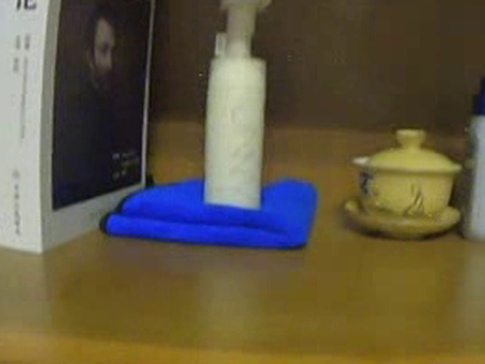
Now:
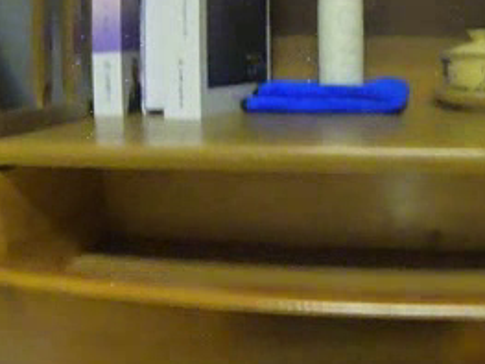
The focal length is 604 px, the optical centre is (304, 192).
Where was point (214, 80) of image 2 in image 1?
[63, 197]
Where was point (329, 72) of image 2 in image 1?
[216, 183]
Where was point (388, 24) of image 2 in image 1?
[294, 113]
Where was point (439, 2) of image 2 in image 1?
[361, 89]
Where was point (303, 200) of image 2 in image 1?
hidden
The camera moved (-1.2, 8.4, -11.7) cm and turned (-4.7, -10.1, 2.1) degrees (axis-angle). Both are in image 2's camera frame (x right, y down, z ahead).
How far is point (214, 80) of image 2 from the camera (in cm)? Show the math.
Match in image 1: (63, 197)
Lens distortion: too large to triangulate
Estimated depth ≈ 49.4 cm
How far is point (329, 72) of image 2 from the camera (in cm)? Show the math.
Match in image 1: (216, 183)
Lens distortion: too large to triangulate
Estimated depth ≈ 56.2 cm
